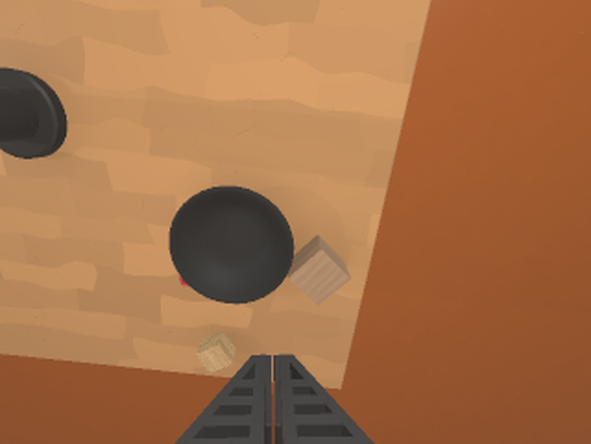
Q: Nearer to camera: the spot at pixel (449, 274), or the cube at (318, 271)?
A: The cube at (318, 271)
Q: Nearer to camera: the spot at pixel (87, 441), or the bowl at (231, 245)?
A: The bowl at (231, 245)
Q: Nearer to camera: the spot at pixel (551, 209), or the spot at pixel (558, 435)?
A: The spot at pixel (551, 209)
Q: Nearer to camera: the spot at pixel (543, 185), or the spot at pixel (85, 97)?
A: The spot at pixel (85, 97)
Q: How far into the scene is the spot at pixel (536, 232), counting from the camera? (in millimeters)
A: Approximately 1219 millimeters
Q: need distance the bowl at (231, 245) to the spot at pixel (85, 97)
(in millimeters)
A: Approximately 228 millimeters
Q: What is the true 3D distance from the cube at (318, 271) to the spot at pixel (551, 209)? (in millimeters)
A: Approximately 1170 millimeters
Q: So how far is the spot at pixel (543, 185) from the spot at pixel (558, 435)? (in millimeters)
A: Approximately 1200 millimeters
